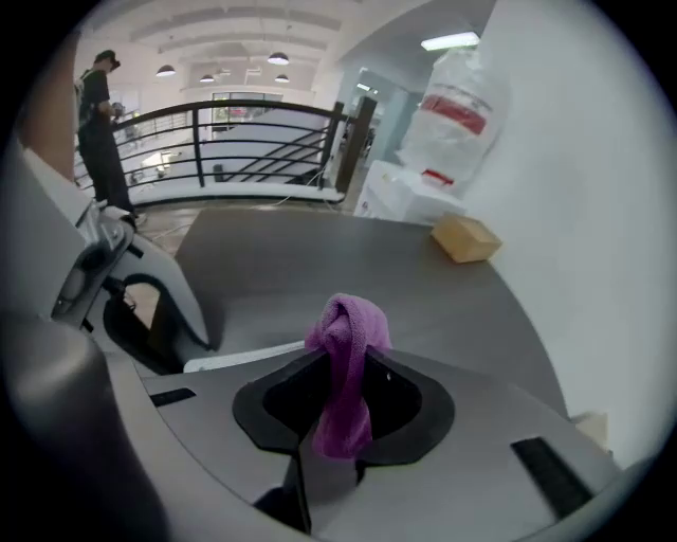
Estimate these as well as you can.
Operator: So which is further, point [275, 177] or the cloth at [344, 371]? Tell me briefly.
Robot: Of point [275, 177] and the cloth at [344, 371], the one farther from the camera is point [275, 177].
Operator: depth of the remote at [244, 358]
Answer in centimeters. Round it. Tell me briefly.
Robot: From where the picture was taken, the remote at [244, 358] is about 13 centimeters away.
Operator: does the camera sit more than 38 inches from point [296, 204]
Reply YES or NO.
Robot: YES
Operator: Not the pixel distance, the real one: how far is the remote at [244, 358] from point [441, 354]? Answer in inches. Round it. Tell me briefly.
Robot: The direct distance between the remote at [244, 358] and point [441, 354] works out to 10 inches.
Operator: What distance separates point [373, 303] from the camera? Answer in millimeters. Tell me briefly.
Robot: The z-distance from the camera to point [373, 303] is 215 millimeters.
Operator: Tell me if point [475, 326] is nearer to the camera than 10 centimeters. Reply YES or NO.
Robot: NO
